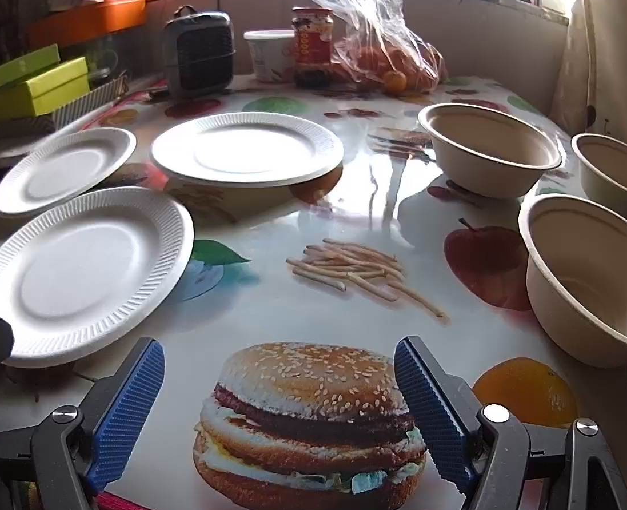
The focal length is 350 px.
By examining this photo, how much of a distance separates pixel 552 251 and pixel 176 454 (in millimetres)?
242

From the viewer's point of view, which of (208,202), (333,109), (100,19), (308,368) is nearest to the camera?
(308,368)

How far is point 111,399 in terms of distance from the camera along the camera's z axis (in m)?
0.074

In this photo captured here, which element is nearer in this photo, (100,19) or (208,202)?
(208,202)

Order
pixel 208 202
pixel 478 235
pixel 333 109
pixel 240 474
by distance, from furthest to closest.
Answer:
pixel 333 109, pixel 208 202, pixel 478 235, pixel 240 474

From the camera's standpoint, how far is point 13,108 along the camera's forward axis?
0.427 m

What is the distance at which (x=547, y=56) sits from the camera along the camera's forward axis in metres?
0.613

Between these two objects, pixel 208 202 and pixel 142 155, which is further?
pixel 142 155

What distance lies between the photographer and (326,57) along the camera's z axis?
0.497m

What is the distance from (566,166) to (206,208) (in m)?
0.397

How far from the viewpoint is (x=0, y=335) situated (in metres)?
0.102

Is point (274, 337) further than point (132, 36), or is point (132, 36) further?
point (132, 36)

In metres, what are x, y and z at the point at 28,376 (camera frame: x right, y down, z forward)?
(-0.150, 0.068, 0.134)

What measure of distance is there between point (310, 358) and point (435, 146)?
19.8cm

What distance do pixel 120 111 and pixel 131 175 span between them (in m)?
0.263

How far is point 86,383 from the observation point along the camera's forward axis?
0.450 feet

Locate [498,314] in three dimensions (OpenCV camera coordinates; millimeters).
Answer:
(105, 34, 178)

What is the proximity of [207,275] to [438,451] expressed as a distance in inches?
6.27

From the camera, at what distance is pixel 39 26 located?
490 mm

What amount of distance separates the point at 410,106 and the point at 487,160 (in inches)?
11.33

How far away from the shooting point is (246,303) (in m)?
0.184

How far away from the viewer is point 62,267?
7.85 inches

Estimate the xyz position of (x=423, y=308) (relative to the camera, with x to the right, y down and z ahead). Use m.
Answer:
(0.060, 0.029, 0.183)
